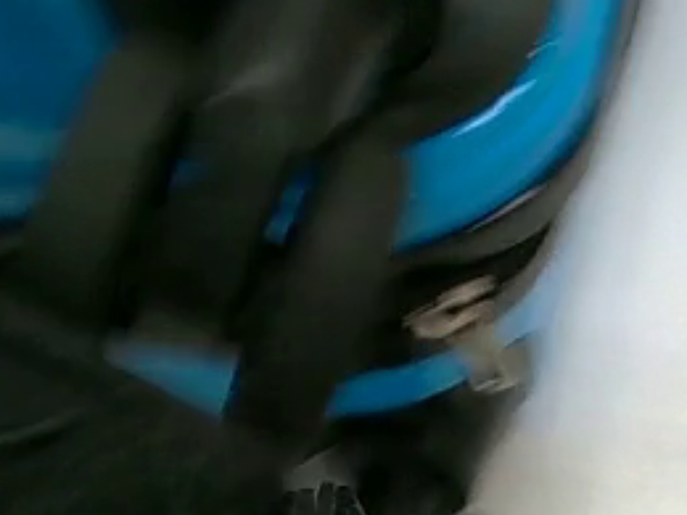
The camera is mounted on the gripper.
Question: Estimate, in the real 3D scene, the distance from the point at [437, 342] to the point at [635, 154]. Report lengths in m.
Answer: 0.17 m

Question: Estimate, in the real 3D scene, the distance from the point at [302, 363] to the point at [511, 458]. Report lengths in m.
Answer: 0.19 m

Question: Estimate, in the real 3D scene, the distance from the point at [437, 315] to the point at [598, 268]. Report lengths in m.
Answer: 0.14 m

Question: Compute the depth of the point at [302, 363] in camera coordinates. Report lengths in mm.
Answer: 146 mm.

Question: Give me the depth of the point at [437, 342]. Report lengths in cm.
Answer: Approximately 25 cm.

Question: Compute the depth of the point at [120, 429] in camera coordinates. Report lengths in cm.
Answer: Maybe 13 cm.

